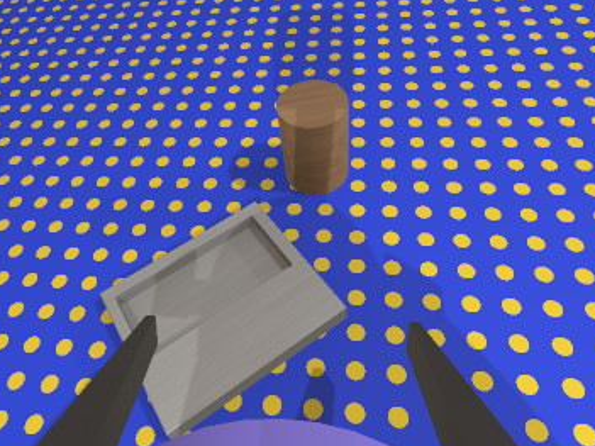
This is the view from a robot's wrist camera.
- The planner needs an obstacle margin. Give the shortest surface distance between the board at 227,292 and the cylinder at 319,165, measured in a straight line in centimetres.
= 2.6
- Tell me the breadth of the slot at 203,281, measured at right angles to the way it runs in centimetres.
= 3.7
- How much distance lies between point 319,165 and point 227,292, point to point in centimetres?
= 7.9
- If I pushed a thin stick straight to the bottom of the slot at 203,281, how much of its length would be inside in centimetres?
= 0.8
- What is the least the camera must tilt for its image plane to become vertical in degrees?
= 55
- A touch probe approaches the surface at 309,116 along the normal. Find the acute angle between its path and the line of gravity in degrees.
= 0
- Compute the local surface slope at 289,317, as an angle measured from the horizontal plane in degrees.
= 0
